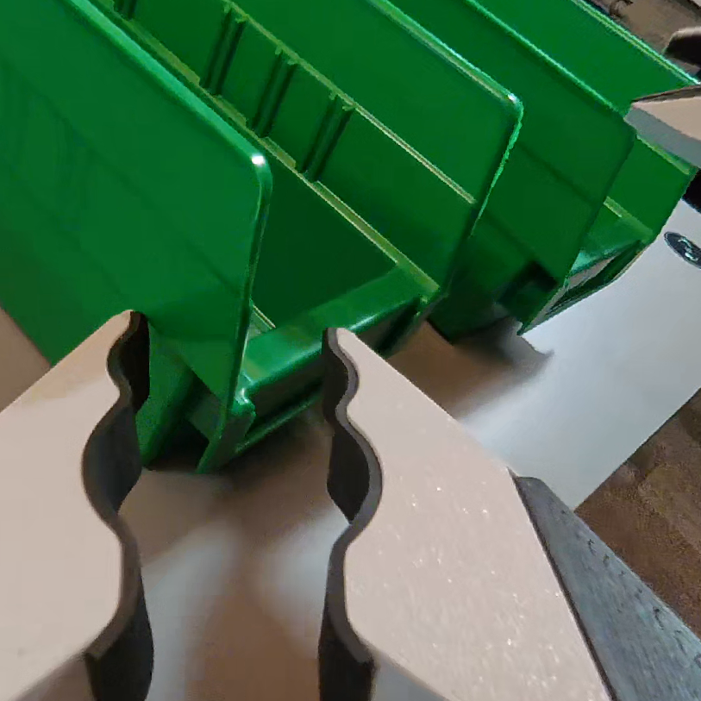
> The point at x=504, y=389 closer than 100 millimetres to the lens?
nope
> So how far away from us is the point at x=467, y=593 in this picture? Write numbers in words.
seventy-seven millimetres
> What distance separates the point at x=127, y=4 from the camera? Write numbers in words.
two hundred forty millimetres
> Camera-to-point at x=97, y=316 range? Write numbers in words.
one hundred sixty millimetres
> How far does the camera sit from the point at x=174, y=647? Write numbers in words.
one hundred fifty-four millimetres
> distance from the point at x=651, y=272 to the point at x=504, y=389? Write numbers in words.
one hundred ninety-two millimetres
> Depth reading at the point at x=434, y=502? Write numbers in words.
ninety millimetres
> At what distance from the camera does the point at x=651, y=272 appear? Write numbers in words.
four hundred thirty-four millimetres
